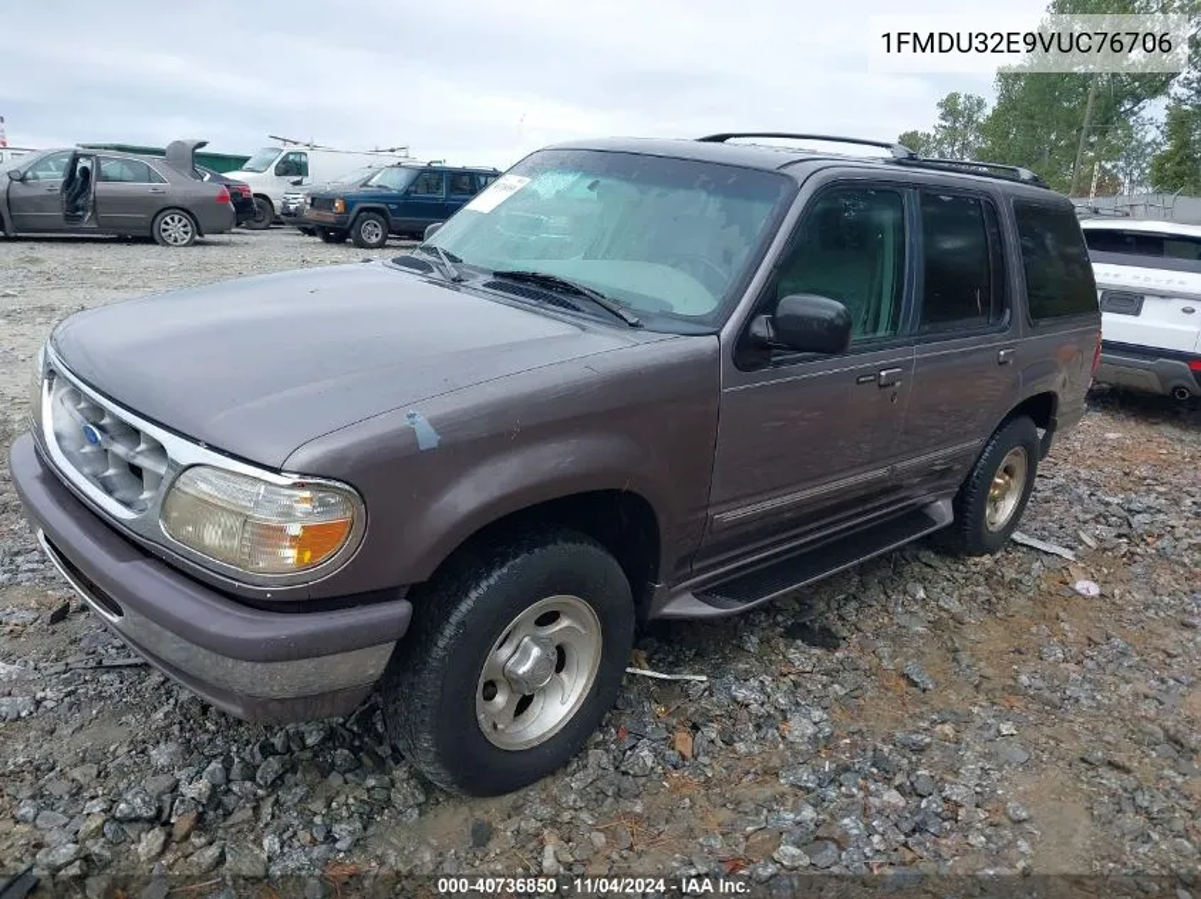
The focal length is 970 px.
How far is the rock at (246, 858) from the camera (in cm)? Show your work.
Endpoints: (224, 861), (268, 861)
Physical size ≈ 11.6 cm
Size in the image = 268 - 224 = 44 px
Depth = focal length × physical size / size in the image = 970 × 11.6 / 44 = 255.7 cm
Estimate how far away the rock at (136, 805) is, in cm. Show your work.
Endpoints: (114, 805), (158, 805)
Physical size ≈ 12.3 cm
Size in the image = 158 - 114 = 44 px
Depth = focal length × physical size / size in the image = 970 × 12.3 / 44 = 271.2 cm
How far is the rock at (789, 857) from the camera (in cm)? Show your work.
Endpoints: (774, 850), (809, 866)
Physical size ≈ 11.0 cm
Size in the image = √((809 - 774)² + (866 - 850)²) = 38 px
Depth = focal length × physical size / size in the image = 970 × 11.0 / 38 = 280.8 cm
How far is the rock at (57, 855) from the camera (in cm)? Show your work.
Endpoints: (36, 861), (79, 854)
Physical size ≈ 11.5 cm
Size in the image = √((79 - 36)² + (861 - 854)²) = 44 px
Depth = focal length × physical size / size in the image = 970 × 11.5 / 44 = 253.5 cm
